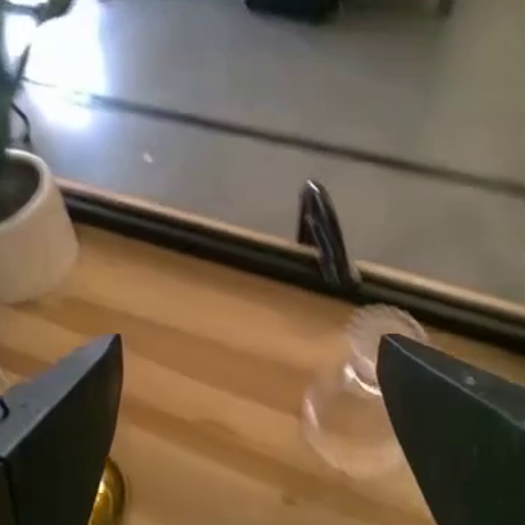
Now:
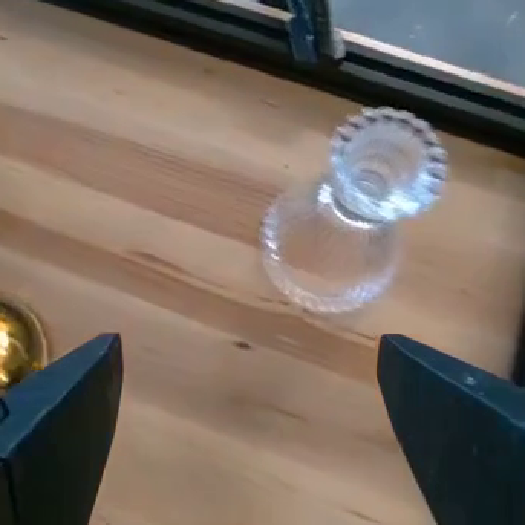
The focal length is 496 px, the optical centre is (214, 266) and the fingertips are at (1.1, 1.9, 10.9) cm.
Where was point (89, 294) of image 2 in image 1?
[167, 454]
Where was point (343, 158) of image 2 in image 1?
[356, 337]
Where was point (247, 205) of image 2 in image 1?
[291, 386]
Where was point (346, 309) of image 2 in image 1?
[377, 472]
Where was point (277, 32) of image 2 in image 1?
[310, 263]
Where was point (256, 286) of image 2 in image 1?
[300, 451]
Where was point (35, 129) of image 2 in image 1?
[135, 328]
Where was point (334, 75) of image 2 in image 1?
[354, 292]
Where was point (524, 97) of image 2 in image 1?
[497, 307]
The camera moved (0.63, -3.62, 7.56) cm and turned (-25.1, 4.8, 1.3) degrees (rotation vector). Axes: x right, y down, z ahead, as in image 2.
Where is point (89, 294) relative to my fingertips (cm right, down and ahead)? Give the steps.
Same point in image 1: (167, 454)
Lens distortion: small
With the camera's turn undone = (167, 454) rotated by (25.1, -4.8, -1.3) degrees = (130, 230)
Shift in y = 230 - 294 = -64 px
Pixels from centre = 230 - 266 = -36 px
Depth = (focal length * move down - pixels from centre * move ahead) / shift = (496 * (-3.62) - (-36) * 7.56) / (-64) = (-1795.52 - (-272.16)) / (-64) = -1523.36 / (-64) = 23.8 cm
Right of the camera = (x - centre x) * depth / focal length = (89 - 214) * 23.8 / 496 = -6.0 cm
Down from the camera = (y - centre y) * depth / focal length = (294 - 266) * 23.8 / 496 = 1.3 cm
Offset = (right, down, depth) - fingertips = (-6.0, 1.3, 23.8) - (1.1, 1.9, 10.9) = (-7.1, -0.6, 12.9) cm
Would the fingertips close on that exact spot? no
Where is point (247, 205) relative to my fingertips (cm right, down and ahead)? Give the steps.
Same point in image 1: (291, 386)
Lens distortion: small
With the camera's turn undone = (291, 386) rotated by (25.1, -4.8, -1.3) degrees = (248, 164)
Shift in y = 164 - 205 = -41 px
Pixels from centre = 164 - 266 = -102 px
Depth = (focal length * move down - pixels from centre * move ahead) / shift = (496 * (-3.62) - (-102) * 7.56) / (-41) = (-1795.52 - (-771.12)) / (-41) = -1024.4 / (-41) = 25.0 cm
Right of the camera = (x - centre x) * depth / focal length = (247 - 214) * 25.0 / 496 = 1.7 cm
Down from the camera = (y - centre y) * depth / focal length = (205 - 266) * 25.0 / 496 = -3.1 cm
Offset = (right, down, depth) - fingertips = (1.7, -3.1, 25.0) - (1.1, 1.9, 10.9) = (0.6, -5.0, 14.1) cm
Would the fingertips close on that exact spot? no
